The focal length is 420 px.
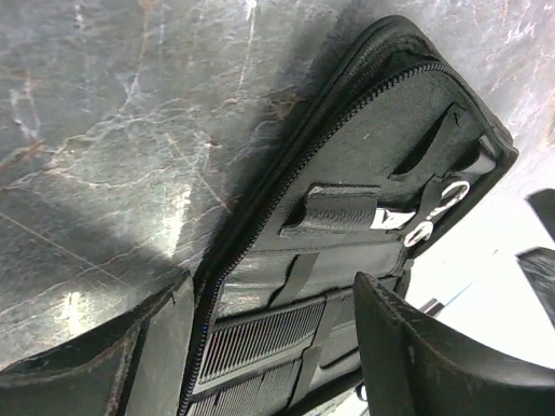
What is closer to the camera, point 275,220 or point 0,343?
point 0,343

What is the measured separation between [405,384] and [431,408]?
0.043 ft

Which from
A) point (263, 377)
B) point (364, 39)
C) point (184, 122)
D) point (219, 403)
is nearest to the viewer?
point (184, 122)

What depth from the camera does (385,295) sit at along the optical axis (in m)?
0.115

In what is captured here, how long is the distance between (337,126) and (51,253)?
0.288 ft

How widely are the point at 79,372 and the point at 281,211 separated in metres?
0.091

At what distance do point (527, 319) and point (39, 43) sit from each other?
90.8 cm

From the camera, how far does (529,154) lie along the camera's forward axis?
1.395ft

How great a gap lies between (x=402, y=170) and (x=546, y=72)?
18.0 cm

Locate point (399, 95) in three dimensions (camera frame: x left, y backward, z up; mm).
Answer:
(-40, -141, 37)

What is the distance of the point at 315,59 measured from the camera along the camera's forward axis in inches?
4.92

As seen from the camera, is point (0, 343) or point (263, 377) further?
point (263, 377)

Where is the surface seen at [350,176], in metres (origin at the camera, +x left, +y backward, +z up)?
(-0.028, -0.161, 0.012)

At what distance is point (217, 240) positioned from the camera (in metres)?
0.147

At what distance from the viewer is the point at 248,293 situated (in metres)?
0.165

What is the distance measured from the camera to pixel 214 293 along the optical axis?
148mm

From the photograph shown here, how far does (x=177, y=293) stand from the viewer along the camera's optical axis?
118 mm

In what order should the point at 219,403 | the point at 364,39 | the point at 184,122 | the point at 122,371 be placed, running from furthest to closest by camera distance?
the point at 219,403 > the point at 364,39 > the point at 184,122 > the point at 122,371

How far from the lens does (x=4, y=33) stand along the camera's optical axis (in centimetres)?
7.0

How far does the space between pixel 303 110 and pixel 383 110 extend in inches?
1.10

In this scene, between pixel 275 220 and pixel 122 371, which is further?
pixel 275 220

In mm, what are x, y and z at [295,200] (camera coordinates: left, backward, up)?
(-6, -147, 2)

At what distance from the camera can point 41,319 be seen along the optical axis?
114mm
